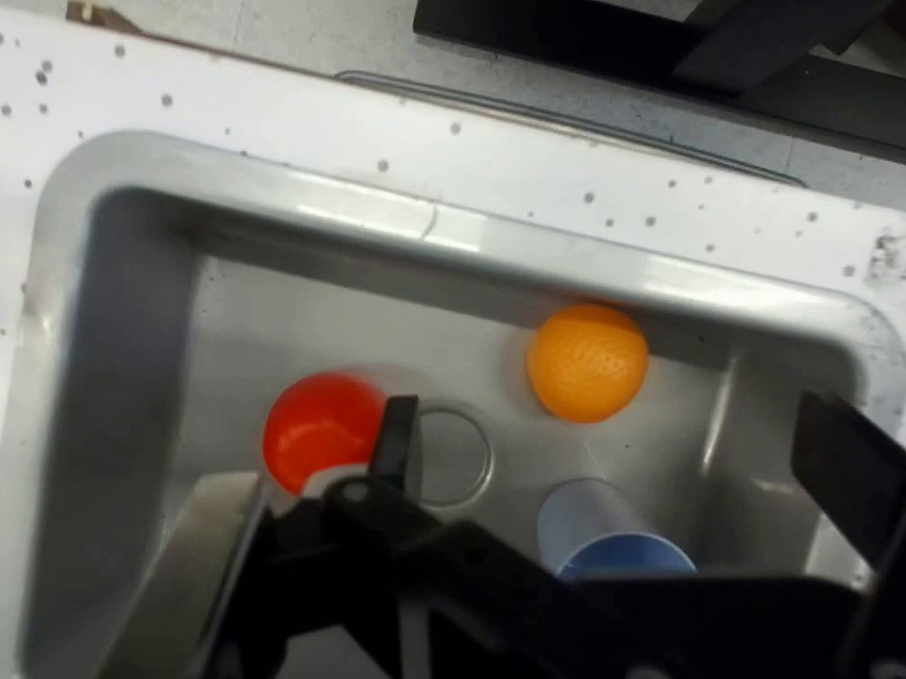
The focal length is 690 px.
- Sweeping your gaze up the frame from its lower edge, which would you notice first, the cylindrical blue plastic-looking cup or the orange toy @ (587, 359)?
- The cylindrical blue plastic-looking cup
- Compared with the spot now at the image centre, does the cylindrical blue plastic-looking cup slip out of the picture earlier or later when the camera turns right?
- Later
